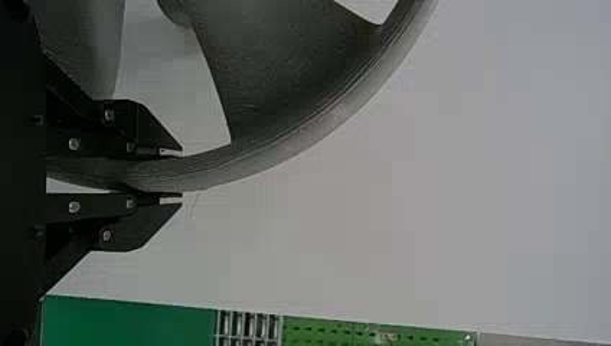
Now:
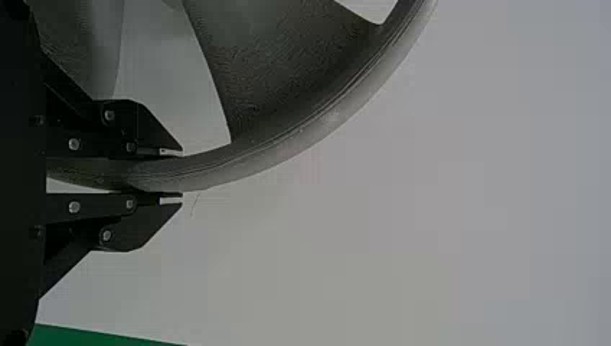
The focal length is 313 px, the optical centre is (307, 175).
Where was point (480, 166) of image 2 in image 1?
[438, 146]
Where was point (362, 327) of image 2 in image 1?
[352, 283]
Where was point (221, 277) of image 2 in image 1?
[235, 249]
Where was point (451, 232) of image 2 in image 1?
[419, 201]
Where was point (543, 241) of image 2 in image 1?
[493, 203]
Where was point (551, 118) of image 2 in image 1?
[491, 105]
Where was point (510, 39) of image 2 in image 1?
[455, 44]
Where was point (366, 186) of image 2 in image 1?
[349, 168]
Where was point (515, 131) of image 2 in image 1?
[464, 117]
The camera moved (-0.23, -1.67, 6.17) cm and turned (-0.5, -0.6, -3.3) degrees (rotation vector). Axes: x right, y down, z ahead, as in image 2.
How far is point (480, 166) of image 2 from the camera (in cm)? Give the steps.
Match in image 1: (438, 146)
Lens distortion: small
With the camera's turn undone = (438, 146) rotated by (0.5, 0.6, 3.3) degrees = (444, 151)
Disparity in x = 444 - 480 = -36 px
Pixels from centre = 444 - 307 = 137 px
Depth = (focal length * move right - pixels from centre * move ahead) / disparity = (313 * (-0.23) - 137 * 6.17) / (-36) = (-71.99 - 845.29) / (-36) = -917.28 / (-36) = 25.5 cm
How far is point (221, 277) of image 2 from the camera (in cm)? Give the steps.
Match in image 1: (235, 249)
Lens distortion: small
With the camera's turn undone = (235, 249) rotated by (0.5, 0.6, 3.3) degrees = (235, 242)
Disparity in y = 242 - 277 = -35 px
Pixels from centre = 242 - 175 = 67 px
Depth = (focal length * move down - pixels from centre * move ahead) / disparity = (313 * (-1.67) - 67 * 6.17) / (-35) = (-522.71 - 413.39) / (-35) = -936.1 / (-35) = 26.7 cm
